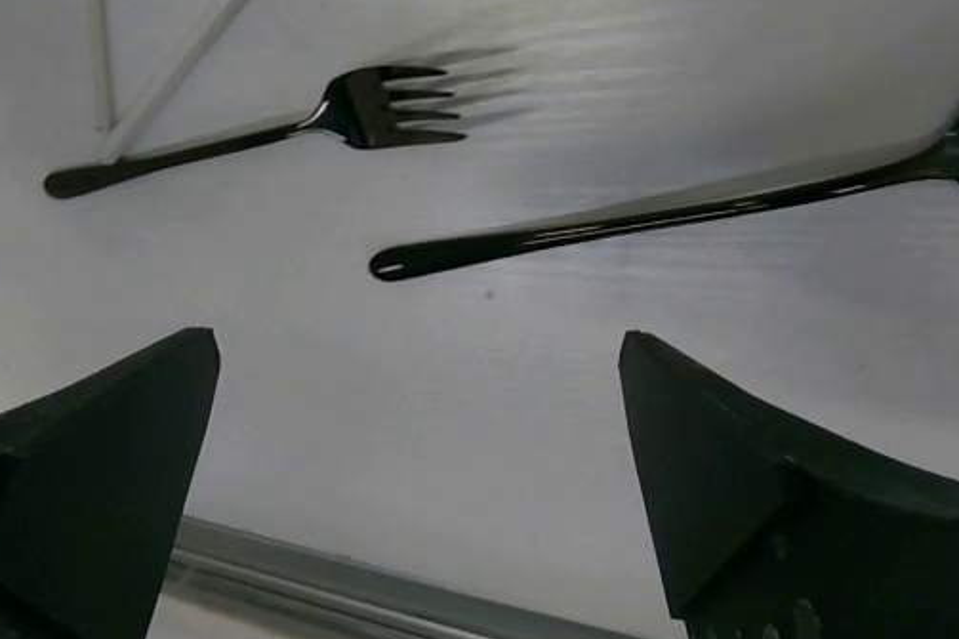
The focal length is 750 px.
(1) The gripper needs to line up with the black fork located at (x=254, y=134); what side-to-side move does that take?
Solution: 55 mm left
(2) If the gripper moves 20 mm in the direction it points, is it still short of the black spoon located at (x=677, y=216), or not?
Solution: yes
(3) State whether the black spoon located at (x=677, y=216) appears left or right of the gripper.
Solution: right
(4) What's the range from the camera to the black fork located at (x=254, y=134)?
Solution: 239 mm
